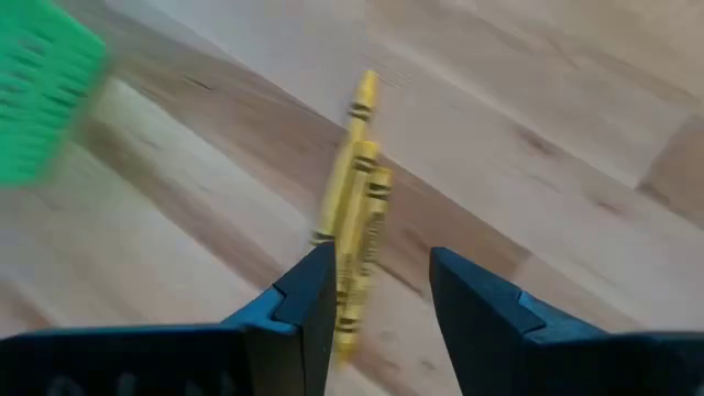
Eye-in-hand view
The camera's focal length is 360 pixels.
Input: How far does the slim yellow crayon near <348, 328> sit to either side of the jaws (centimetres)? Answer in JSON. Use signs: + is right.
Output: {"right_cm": -1.5}
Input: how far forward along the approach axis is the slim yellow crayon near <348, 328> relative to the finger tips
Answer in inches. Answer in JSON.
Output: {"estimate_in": 1.4}
